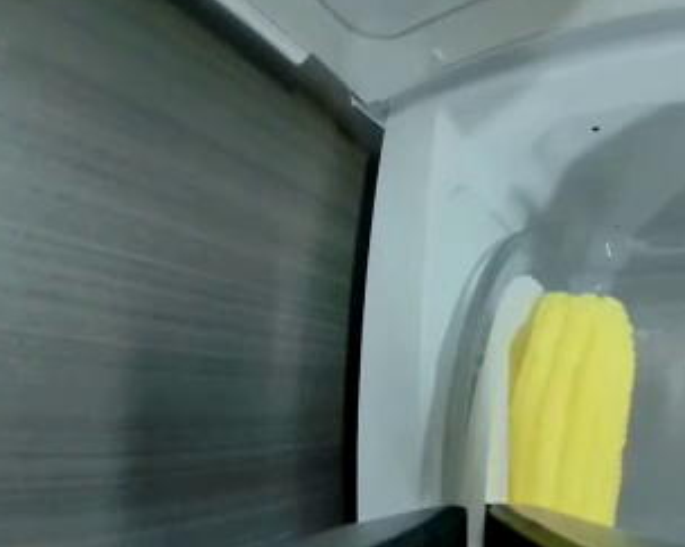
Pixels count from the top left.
[INFO] the yellow corn cob at pixel (568, 406) observed depth: 3.9 inches
[INFO] the surface at (339, 250) vs the surface at (584, 458) nearer: the surface at (584, 458)
[INFO] Euclidean distance the yellow corn cob at pixel (568, 406) to the surface at (634, 271): 9.3 inches
[INFO] depth order the surface at (634, 271) vs the surface at (472, 278) - farther: the surface at (634, 271)
